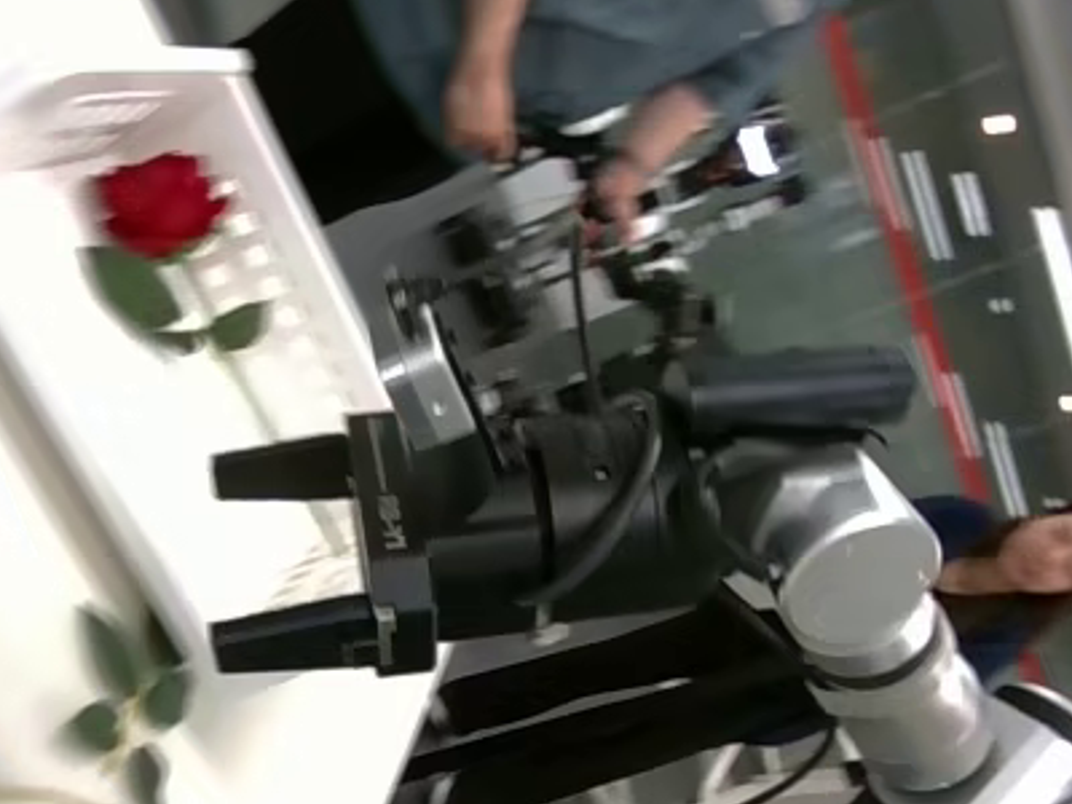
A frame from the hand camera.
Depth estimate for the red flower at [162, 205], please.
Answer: The depth is 69.2 cm.
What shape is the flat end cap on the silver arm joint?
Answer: Round, like a disc.
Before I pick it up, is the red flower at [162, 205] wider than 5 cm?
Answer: Yes.
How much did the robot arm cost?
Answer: Can't tell from the photo.
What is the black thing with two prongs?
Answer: It is a robot gripper.
